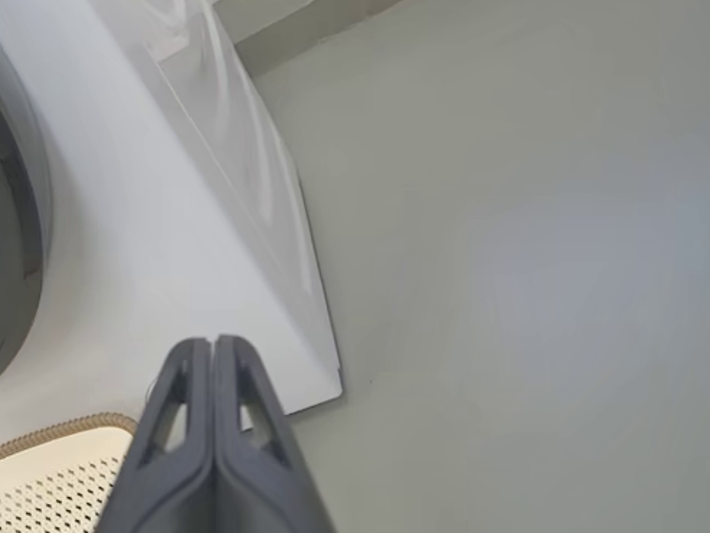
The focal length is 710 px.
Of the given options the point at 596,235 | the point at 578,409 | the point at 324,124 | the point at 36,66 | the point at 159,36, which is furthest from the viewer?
the point at 324,124

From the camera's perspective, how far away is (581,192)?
0.682 metres

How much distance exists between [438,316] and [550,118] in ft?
0.873

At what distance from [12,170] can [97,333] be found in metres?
0.179

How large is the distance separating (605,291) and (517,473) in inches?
6.47

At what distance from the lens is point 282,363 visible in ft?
1.828

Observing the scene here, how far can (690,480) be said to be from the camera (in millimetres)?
477

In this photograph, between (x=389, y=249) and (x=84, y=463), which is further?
(x=389, y=249)

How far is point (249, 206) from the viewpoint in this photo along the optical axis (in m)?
0.518

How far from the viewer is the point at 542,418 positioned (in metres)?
0.540

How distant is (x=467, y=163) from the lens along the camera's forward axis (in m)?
0.778

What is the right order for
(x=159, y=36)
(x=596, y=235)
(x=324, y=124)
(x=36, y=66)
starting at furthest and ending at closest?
(x=324, y=124) → (x=596, y=235) → (x=159, y=36) → (x=36, y=66)

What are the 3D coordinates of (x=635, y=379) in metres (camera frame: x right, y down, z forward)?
(0.185, 0.075, 0.536)

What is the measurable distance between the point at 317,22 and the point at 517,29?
253 mm

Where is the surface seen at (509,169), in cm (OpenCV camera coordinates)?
(14.6, -9.6, 74.5)

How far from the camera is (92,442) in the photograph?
0.548 meters

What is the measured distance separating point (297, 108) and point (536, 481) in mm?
608

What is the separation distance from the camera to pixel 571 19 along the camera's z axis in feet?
2.924

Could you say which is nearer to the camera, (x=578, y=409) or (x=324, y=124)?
(x=578, y=409)

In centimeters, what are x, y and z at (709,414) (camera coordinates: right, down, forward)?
(21.5, 9.1, 50.2)

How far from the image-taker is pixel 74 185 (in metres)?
0.427

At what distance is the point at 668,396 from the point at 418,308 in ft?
0.672

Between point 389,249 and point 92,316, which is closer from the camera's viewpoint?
point 92,316
